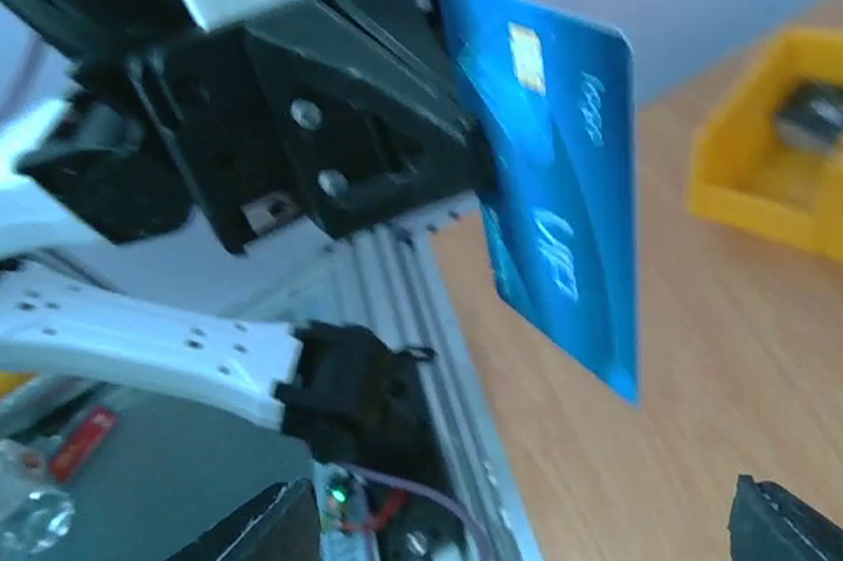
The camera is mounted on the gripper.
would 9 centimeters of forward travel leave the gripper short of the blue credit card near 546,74 no
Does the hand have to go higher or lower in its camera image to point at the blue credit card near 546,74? up
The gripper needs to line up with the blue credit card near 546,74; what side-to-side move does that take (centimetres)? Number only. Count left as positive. -0.3
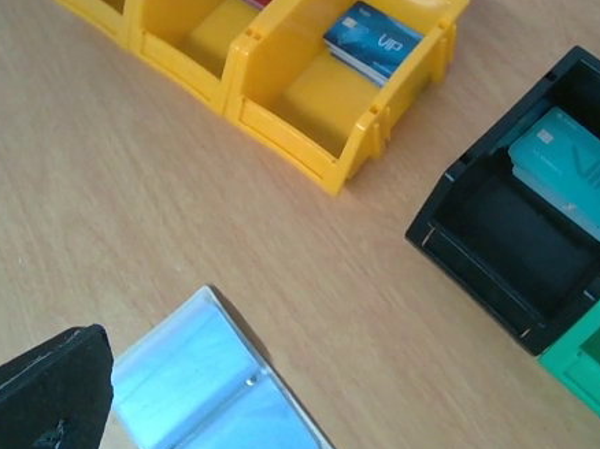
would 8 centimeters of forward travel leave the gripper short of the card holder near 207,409 yes
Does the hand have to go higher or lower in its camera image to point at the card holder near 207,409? down
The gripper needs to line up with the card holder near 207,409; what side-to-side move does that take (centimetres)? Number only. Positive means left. 10.5
